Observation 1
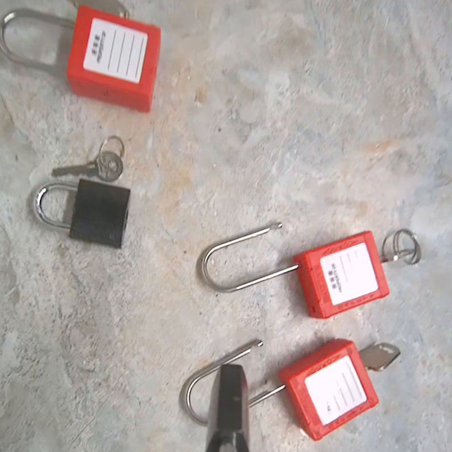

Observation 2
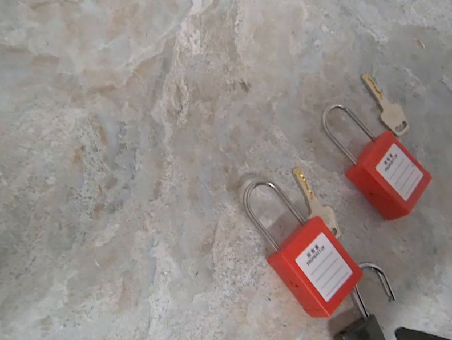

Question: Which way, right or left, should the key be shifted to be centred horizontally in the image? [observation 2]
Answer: left

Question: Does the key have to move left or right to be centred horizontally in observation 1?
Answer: right

